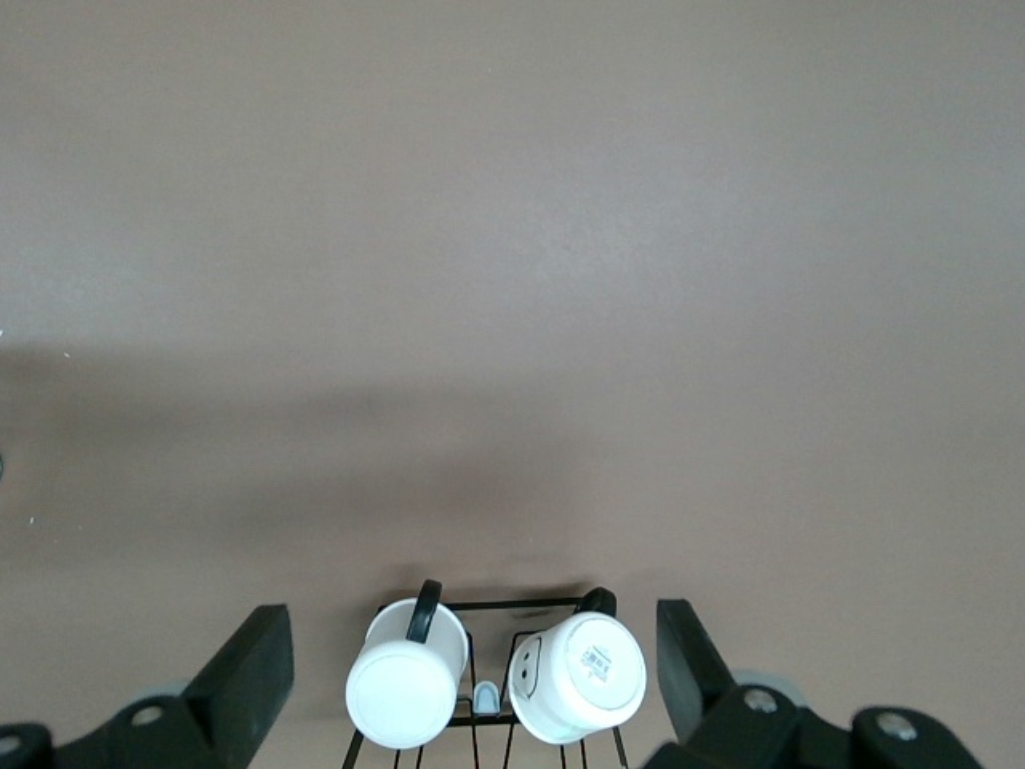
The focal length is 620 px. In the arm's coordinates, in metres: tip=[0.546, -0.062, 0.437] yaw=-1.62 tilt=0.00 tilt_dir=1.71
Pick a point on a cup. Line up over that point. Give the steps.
Cup: at (578, 673)
Spot straight below the gripper: (502, 396)
Offset right in the picture ≈ 0.058 m
Offset up in the picture ≈ -0.195 m
Picture right, in the arm's axes = (cos(yaw), sin(yaw)) = (cos(-1.62), sin(-1.62)) = (-0.049, -0.999)
Picture up, in the arm's axes = (-sin(yaw), cos(yaw)) = (0.999, -0.049)
Move = offset right × picture right + offset up × picture up = 0.058 × (-0.049, -0.999) + (-0.195) × (0.999, -0.049) = (-0.198, -0.048) m
Target = tip + move = (0.546, -0.062) + (-0.198, -0.048) = (0.348, -0.110) m
Length of the move = √((-0.198)² + (-0.048)²) = 0.204 m
Lined up before the move (within 0.02 m)? 0.204 ≥ 0.02, so no
